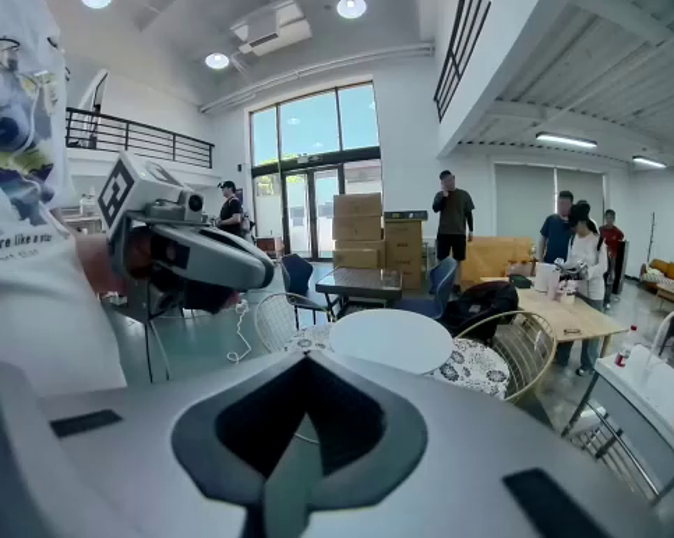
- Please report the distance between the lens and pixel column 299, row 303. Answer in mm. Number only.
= 1794
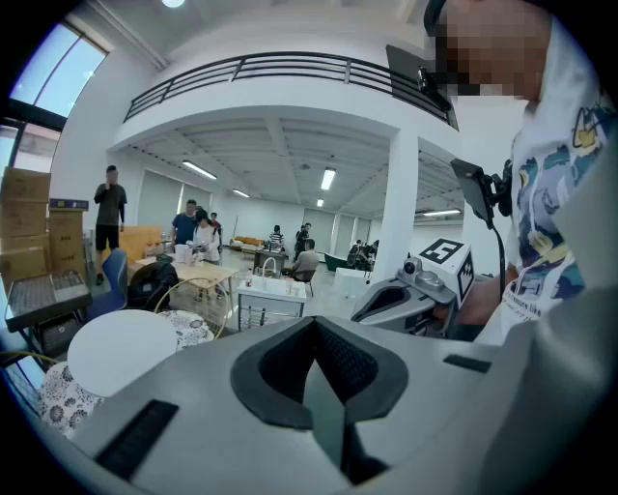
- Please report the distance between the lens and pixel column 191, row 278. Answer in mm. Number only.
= 1392
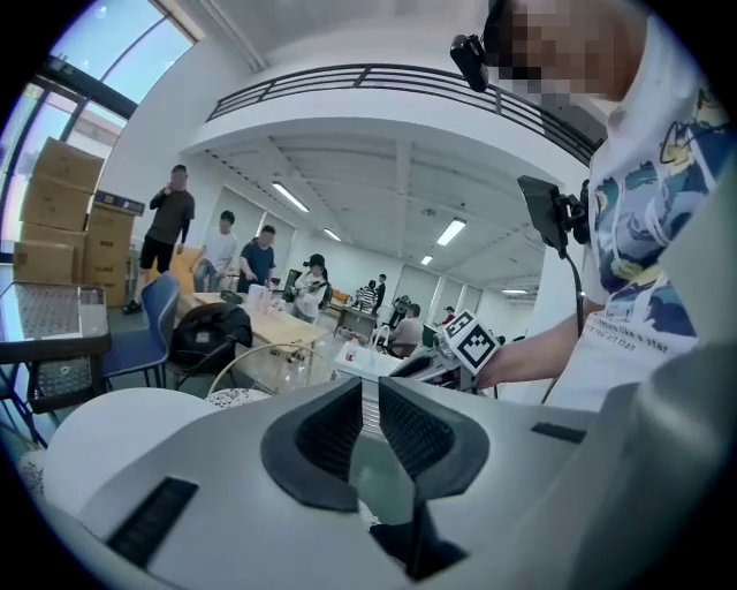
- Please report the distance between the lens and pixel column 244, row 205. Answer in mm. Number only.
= 3507
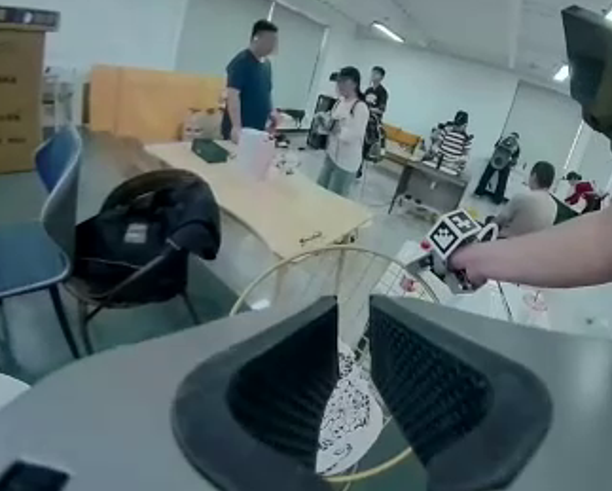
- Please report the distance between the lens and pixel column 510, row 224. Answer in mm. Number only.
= 2234
